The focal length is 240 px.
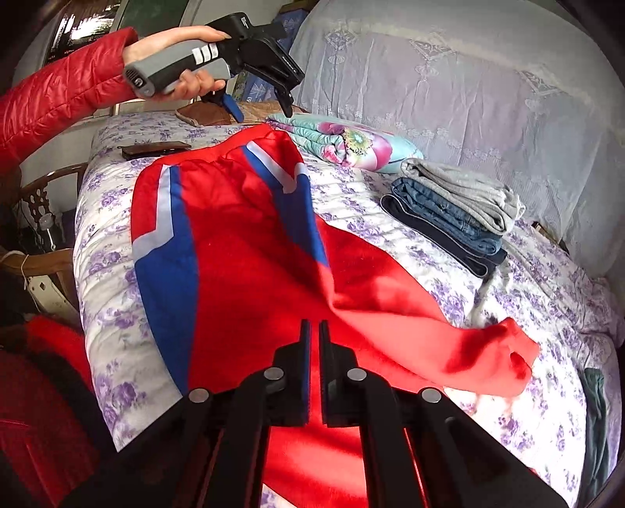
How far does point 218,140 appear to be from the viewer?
53.7 centimetres

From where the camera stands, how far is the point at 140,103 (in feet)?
3.217

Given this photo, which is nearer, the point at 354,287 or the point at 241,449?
the point at 241,449

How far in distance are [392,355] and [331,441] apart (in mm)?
75

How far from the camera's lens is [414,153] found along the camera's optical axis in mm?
733

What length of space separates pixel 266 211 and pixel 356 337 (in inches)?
7.79

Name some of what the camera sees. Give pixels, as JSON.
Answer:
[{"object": "floral bedsheet", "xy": [547, 352]}]

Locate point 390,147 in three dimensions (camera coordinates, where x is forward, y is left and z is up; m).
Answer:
(0.639, -0.230, 0.359)

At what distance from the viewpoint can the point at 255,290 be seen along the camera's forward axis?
0.598ft

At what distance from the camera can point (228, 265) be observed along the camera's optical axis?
0.198 m

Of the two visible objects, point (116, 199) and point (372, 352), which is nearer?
point (372, 352)

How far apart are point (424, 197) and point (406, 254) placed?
0.563 feet

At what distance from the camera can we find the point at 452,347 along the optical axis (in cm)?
16.9

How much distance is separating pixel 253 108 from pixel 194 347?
966mm

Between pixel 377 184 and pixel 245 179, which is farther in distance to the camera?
pixel 377 184

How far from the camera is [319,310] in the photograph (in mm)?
173

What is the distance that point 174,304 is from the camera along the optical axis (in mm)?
148

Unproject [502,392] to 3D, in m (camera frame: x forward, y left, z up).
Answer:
(0.154, -0.182, -0.122)
